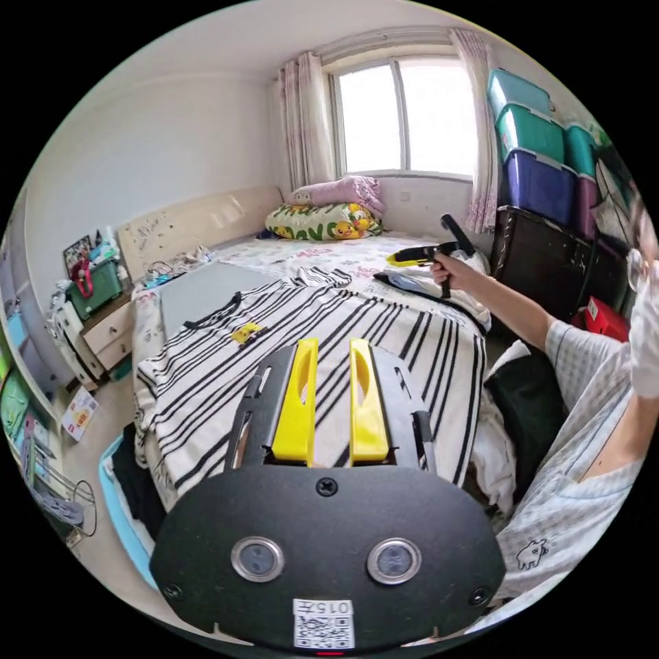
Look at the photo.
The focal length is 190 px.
**Question:** Work out how far pixel column 388, row 202 is from the camera's viewpoint.
[a] 3.66 metres
[b] 6.14 metres
[c] 2.18 metres
**Answer:** c

**Question:** What is the range offset of pixel column 222, row 219 behind pixel column 475, row 363?
[a] 1.95 metres
[b] 0.72 metres
[c] 1.18 metres
**Answer:** a

**Question:** Tell me the distance from the camera to pixel column 183, row 389.
[a] 0.21 metres
[b] 0.45 metres
**Answer:** b

